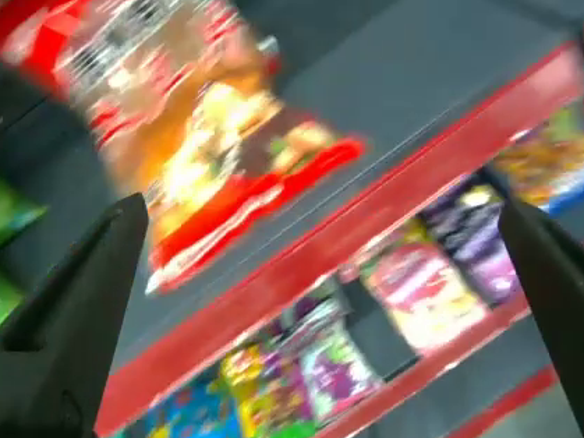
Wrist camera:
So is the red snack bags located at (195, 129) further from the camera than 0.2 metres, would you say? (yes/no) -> Yes.
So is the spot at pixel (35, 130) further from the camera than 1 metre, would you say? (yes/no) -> No.
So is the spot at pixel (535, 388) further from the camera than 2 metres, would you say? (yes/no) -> No.
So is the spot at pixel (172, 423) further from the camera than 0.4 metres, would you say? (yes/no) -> Yes.
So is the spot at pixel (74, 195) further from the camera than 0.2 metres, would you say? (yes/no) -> Yes.
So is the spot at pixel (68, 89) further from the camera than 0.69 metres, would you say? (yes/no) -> No.
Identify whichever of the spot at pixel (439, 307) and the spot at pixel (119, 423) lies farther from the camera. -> spot at pixel (439, 307)
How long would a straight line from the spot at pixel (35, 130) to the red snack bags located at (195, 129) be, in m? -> 0.270
